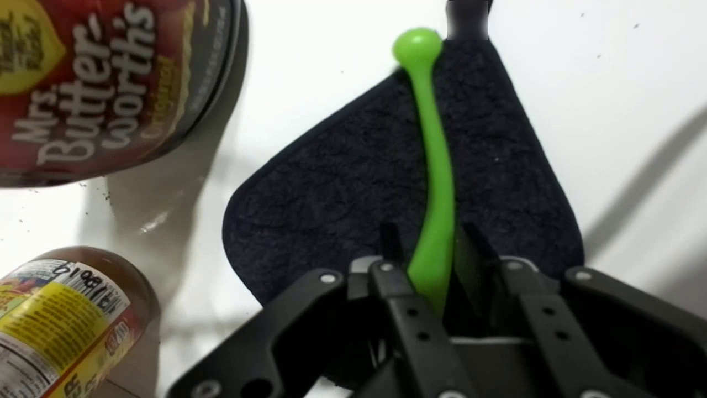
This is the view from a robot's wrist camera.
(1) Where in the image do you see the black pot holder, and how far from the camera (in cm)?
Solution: (x=331, y=205), 20 centimeters
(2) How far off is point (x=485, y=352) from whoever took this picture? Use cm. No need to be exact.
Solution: Around 9 centimeters.
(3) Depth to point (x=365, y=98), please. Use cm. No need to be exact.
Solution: Around 18 centimeters.
